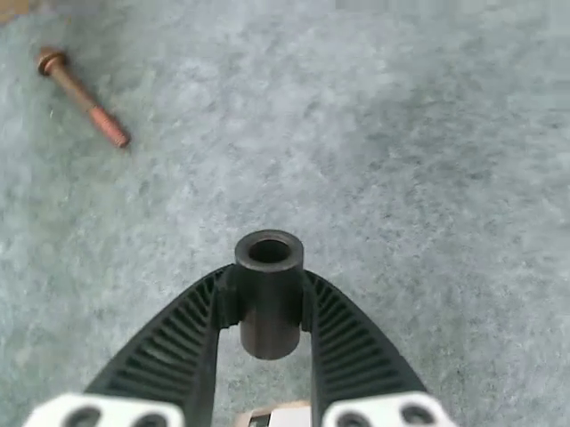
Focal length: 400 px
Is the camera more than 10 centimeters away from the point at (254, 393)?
yep
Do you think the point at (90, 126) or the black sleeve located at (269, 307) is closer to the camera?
black sleeve located at (269, 307)
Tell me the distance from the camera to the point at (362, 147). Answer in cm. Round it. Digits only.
25
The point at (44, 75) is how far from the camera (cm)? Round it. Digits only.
26
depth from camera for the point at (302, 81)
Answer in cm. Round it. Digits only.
25
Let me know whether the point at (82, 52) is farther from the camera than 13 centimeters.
yep
